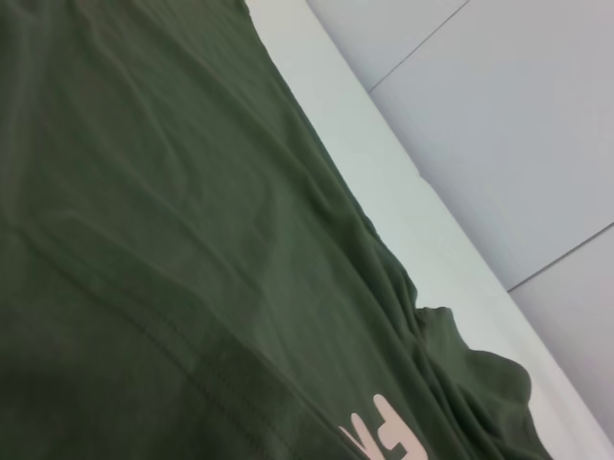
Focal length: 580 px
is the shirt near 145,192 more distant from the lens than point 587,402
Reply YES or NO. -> NO
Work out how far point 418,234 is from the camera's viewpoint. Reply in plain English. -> Relative to the camera, point 418,234 sits at a depth of 63.5 centimeters.
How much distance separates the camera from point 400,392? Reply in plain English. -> The distance between the lens and point 400,392 is 35.7 centimeters.
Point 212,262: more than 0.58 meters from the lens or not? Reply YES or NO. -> NO
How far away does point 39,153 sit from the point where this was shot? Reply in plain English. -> Point 39,153 has a depth from the camera of 25.2 centimeters.
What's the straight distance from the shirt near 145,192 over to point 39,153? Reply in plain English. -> The direct distance between the shirt near 145,192 and point 39,153 works out to 5.4 centimeters.
